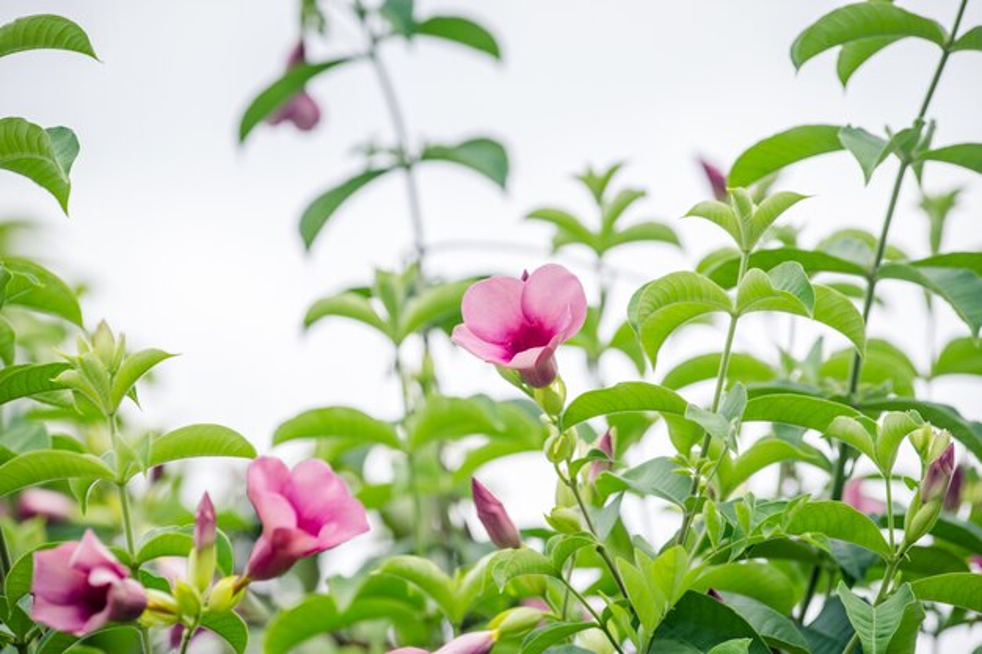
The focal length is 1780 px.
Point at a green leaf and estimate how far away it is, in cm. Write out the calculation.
Position in the image: (623, 402)
Opposite edges: (567, 408), (680, 396)
Span in pixels = √((680 - 567)² + (408 - 396)²) = 114 px
Actual span ≈ 5.7 cm
Depth = focal length · actual span / span in pixels = 1780 · 5.7 / 114 = 89.0 cm
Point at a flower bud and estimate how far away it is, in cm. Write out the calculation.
Position in the image: (203, 546)
Opposite edges: (201, 592), (207, 494)
Span in pixels = √((207 - 201)² + (592 - 494)²) = 98 px
Actual span ≈ 4.4 cm
Depth = focal length · actual span / span in pixels = 1780 · 4.4 / 98 = 79.9 cm
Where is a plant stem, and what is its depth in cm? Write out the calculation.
Position in the image: (714, 408)
Opposite edges: (683, 543), (745, 251)
Span in pixels = √((745 - 683)² + (543 - 251)²) = 299 px
Actual span ≈ 14.6 cm
Depth = focal length · actual span / span in pixels = 1780 · 14.6 / 299 = 86.9 cm
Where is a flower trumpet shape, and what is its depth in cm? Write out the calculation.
Position in the image: (523, 320)
Opposite edges: (457, 344), (585, 297)
Span in pixels = √((585 - 457)² + (344 - 297)²) = 136 px
Actual span ≈ 6.8 cm
Depth = focal length · actual span / span in pixels = 1780 · 6.8 / 136 = 89.0 cm
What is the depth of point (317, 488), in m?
0.82
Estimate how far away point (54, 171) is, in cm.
91.2
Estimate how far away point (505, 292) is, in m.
0.89
